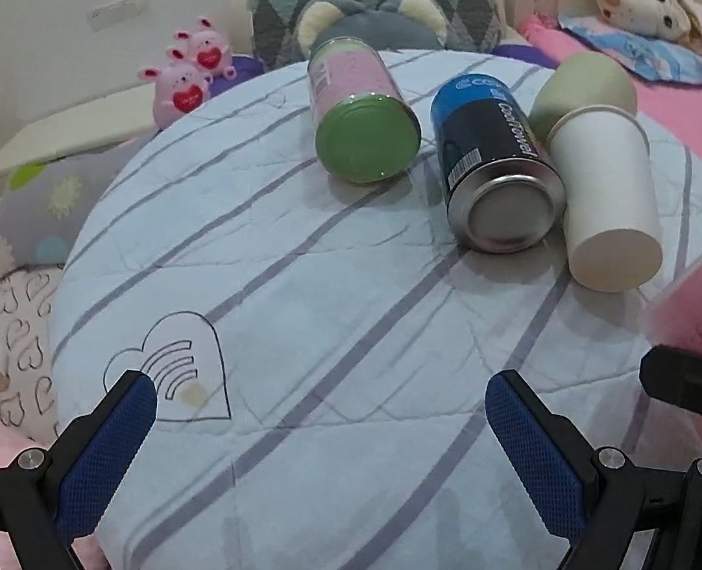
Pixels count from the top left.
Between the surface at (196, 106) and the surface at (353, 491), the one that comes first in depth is the surface at (353, 491).
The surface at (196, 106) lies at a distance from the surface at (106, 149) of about 51.1 cm.
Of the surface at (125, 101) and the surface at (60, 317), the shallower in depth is the surface at (60, 317).
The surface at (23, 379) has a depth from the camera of 61.9 cm.
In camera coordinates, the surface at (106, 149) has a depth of 90.9 cm.
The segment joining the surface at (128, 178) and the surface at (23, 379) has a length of 67.3 cm.
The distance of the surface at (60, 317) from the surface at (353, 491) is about 19.7 cm.
